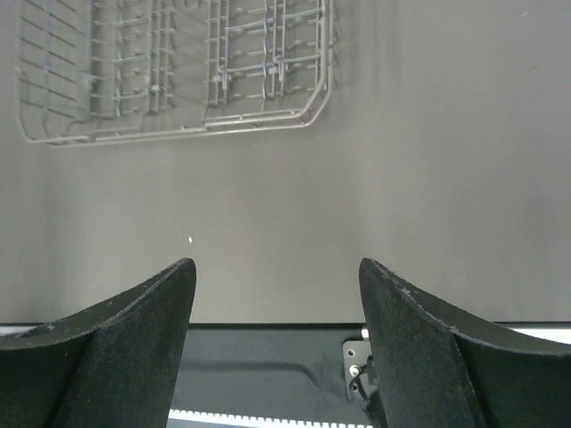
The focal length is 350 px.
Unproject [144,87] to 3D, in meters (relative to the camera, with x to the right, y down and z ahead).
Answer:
(-0.212, -0.194, 0.522)

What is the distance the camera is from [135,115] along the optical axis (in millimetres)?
527

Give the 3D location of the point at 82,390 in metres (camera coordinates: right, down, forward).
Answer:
(-0.037, 0.032, 0.064)

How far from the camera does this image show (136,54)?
0.530 meters

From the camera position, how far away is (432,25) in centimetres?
39.4

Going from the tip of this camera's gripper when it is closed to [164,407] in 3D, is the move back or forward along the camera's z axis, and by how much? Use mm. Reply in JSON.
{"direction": "back", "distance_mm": 40}

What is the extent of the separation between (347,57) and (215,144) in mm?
206

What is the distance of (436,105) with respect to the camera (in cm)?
39.2

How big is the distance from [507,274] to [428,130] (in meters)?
0.177

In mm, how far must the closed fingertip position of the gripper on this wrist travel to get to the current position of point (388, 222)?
289

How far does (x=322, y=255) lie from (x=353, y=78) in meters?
0.219

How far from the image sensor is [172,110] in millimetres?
506

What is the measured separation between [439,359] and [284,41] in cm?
45.2

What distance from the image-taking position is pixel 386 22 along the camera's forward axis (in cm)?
41.0

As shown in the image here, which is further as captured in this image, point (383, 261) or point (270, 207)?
point (270, 207)

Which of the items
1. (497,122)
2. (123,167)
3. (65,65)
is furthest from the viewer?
(65,65)

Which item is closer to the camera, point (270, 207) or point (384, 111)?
point (384, 111)

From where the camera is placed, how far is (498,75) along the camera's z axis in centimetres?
37.2

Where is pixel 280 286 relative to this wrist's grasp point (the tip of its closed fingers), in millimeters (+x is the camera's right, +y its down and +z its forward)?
(-2, 70, 305)

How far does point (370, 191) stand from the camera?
0.416m

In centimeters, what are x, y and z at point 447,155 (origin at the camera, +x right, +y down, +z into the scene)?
(18.1, -6.9, 38.8)

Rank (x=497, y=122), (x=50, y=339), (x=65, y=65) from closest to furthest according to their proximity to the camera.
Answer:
(x=50, y=339) < (x=497, y=122) < (x=65, y=65)

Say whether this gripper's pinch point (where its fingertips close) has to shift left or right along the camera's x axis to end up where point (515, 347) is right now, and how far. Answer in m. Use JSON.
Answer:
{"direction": "right", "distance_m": 0.043}

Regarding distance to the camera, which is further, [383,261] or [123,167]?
[123,167]

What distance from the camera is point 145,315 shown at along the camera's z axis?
0.306ft

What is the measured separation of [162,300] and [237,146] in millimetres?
390

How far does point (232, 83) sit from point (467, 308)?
402 millimetres
